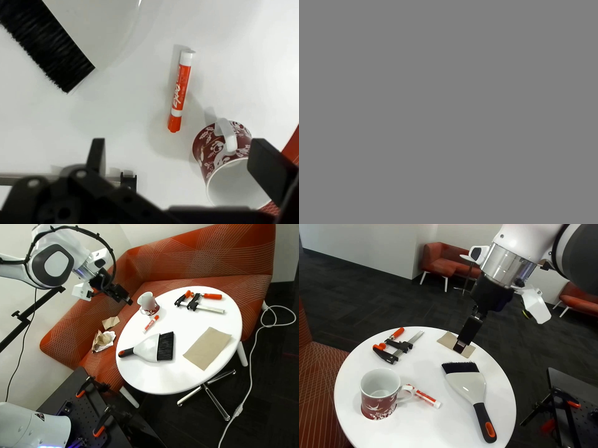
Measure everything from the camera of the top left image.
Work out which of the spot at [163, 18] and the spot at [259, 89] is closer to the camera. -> the spot at [163, 18]
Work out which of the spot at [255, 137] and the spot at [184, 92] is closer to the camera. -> the spot at [184, 92]
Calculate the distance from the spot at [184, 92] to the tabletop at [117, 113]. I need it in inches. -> approx. 4.0 in
